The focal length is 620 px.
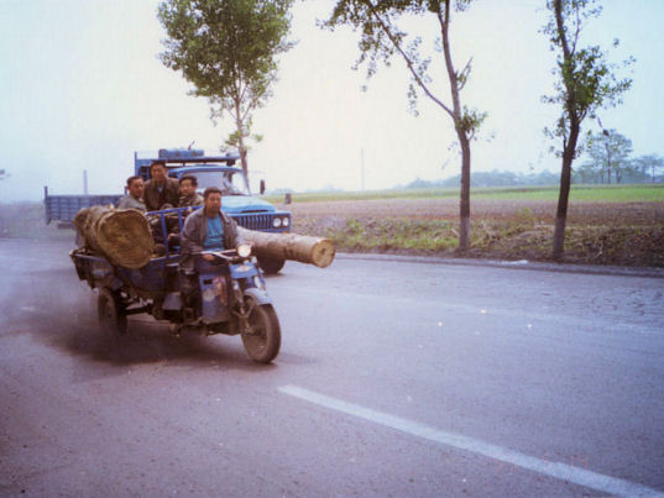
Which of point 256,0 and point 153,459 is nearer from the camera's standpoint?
point 153,459

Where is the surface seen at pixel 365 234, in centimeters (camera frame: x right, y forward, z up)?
(123, 2288, 55)

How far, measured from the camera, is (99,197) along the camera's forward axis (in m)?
18.1

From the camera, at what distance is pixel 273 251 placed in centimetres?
765

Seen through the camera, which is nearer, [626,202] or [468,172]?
[468,172]

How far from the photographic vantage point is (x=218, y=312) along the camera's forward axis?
6.63 meters

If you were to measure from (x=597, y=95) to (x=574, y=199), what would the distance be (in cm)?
3722

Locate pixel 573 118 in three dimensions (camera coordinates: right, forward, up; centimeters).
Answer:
(586, 1512, 318)

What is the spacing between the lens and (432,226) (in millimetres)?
22254

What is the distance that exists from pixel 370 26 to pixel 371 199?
184 ft

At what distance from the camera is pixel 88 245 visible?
8.44 meters

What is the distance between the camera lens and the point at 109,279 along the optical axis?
8.28 metres

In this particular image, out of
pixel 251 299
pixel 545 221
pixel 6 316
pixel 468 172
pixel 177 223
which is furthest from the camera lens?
pixel 545 221

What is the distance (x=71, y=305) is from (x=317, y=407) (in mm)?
7248

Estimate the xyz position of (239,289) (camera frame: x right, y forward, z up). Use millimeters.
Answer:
(-983, 6589, -432)

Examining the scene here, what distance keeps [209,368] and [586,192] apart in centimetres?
6686

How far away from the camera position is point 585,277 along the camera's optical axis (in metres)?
12.6

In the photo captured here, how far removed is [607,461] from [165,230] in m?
5.45

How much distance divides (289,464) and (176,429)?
1.15 meters

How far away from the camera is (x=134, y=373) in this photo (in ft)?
20.7

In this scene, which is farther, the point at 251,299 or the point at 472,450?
the point at 251,299

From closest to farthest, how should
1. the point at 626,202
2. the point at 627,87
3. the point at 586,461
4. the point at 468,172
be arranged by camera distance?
the point at 586,461 < the point at 627,87 < the point at 468,172 < the point at 626,202

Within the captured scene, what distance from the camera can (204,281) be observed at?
6.69m
